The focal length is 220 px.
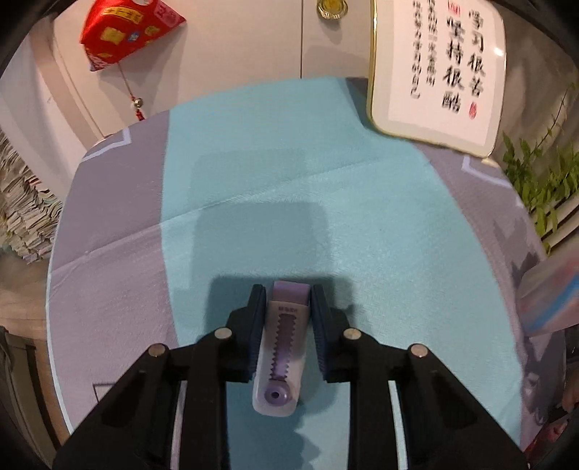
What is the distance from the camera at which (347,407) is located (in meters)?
0.100

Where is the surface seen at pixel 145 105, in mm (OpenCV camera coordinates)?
(-334, -300, 363)

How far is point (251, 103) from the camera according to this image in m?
0.226

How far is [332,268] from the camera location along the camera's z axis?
5.51 inches

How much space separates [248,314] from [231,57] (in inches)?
19.15

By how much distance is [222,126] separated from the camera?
0.677 ft

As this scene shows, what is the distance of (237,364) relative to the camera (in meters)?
0.071

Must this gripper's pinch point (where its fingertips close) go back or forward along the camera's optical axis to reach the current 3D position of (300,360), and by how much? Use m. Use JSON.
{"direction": "back", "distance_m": 0.031}

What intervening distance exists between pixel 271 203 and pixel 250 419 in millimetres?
149

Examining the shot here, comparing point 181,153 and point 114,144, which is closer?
point 181,153

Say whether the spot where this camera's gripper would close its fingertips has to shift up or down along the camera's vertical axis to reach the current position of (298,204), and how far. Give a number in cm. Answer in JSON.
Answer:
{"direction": "up", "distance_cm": 5.8}

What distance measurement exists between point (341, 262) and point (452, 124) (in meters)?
0.211

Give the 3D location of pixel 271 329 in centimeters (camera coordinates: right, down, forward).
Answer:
(-1.0, 4.8, 10.7)

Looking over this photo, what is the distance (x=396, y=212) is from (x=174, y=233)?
17.0cm

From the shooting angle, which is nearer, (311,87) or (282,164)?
(282,164)

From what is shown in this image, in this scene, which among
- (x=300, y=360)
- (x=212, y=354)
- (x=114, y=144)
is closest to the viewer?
(x=212, y=354)

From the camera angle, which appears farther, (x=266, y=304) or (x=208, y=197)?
(x=208, y=197)

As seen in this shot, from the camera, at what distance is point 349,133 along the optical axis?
0.201 metres

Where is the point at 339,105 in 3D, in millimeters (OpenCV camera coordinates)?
(57, -155, 226)

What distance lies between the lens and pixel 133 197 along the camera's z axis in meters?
0.166

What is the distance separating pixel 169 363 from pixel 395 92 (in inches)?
10.40

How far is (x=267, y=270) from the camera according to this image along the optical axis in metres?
0.139

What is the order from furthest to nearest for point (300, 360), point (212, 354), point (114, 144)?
point (114, 144) → point (300, 360) → point (212, 354)

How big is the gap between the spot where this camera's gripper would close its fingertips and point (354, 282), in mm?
42

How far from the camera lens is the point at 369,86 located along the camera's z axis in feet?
0.569

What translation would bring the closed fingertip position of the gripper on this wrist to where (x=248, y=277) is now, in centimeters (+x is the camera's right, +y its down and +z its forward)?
(-2.6, -0.9, 0.6)

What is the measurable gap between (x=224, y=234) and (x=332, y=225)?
0.075m
